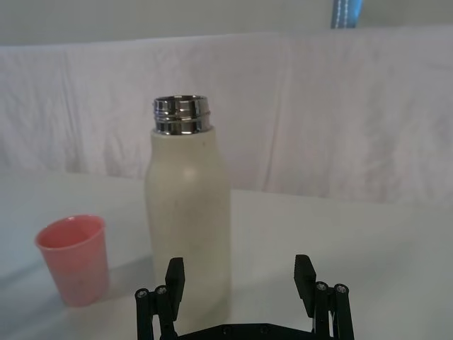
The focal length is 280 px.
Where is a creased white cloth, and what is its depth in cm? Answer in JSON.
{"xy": [340, 115], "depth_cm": 54.3}
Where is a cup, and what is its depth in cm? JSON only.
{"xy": [76, 253], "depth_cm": 27.8}
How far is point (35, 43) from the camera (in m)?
0.957
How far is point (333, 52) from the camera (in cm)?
51.1
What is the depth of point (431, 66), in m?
0.485
